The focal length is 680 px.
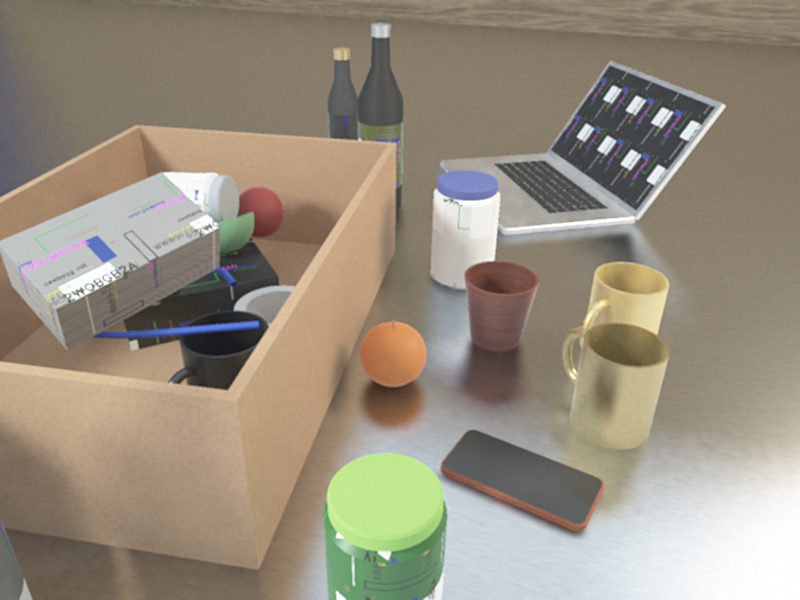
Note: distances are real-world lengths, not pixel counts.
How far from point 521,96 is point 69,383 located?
170.0cm

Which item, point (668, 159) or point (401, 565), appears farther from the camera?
point (668, 159)

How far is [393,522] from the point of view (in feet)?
1.493

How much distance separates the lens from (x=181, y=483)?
51.4cm

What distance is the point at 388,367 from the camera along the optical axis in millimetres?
723

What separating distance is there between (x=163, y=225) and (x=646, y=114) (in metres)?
0.926

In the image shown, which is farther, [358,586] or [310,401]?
[310,401]

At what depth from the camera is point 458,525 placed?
1.938ft

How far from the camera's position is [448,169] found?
136.1cm

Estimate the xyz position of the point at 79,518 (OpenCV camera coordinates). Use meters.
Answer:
(-0.261, 0.178, 0.556)

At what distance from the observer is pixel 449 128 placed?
5.427 ft

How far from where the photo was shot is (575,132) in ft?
4.589

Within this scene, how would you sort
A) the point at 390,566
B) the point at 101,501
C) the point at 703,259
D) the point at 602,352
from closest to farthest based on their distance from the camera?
1. the point at 390,566
2. the point at 101,501
3. the point at 602,352
4. the point at 703,259

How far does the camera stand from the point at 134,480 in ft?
1.711

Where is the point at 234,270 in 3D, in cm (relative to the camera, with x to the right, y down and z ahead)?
(-20.8, -3.7, 85.8)

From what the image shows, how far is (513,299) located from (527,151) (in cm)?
81.6

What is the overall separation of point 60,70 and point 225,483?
2.079m
